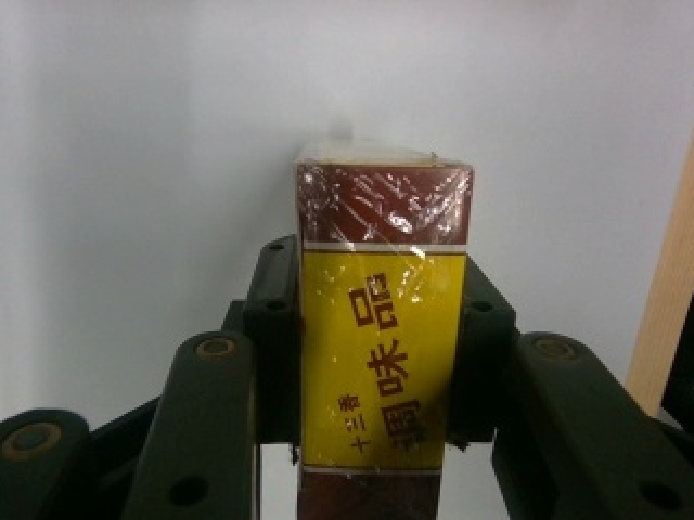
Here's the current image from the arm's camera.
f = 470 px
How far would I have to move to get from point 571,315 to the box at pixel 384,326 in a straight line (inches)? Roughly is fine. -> It comes to 7 inches.
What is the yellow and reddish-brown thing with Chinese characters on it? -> It is a plastic-wrapped box of seasoning.
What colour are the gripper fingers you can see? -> Black or very dark green
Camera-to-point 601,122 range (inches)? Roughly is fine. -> Depth: 8 inches.
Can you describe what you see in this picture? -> My dark gripper is holding a shiny, plastic-wrapped yellow and brown box with Chinese writing in front of a plain whitish surface, with a strip of light wood at the right.
